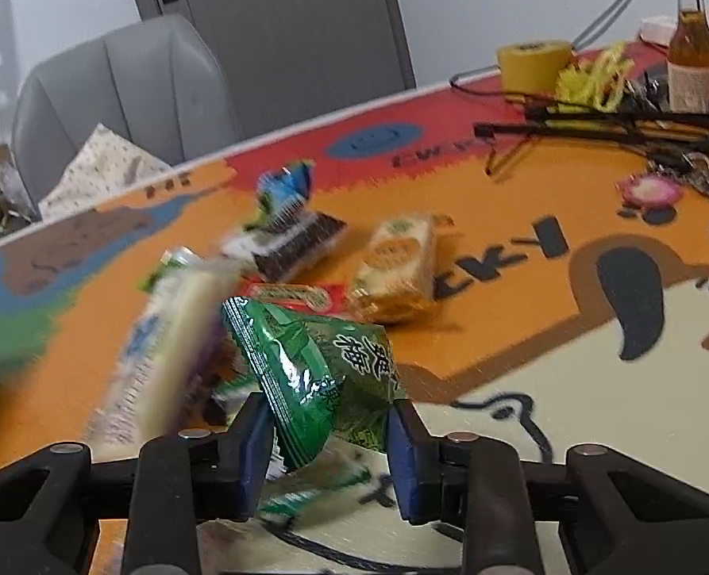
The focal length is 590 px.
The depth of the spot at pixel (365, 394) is 13.7 cm.
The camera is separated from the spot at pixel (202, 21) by 186.2 cm.
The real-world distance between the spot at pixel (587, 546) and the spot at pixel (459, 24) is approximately 174.5 cm.
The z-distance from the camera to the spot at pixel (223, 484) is 9.5 cm.
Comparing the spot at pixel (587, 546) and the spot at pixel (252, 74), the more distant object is the spot at pixel (252, 74).
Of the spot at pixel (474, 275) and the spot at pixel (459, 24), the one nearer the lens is the spot at pixel (474, 275).
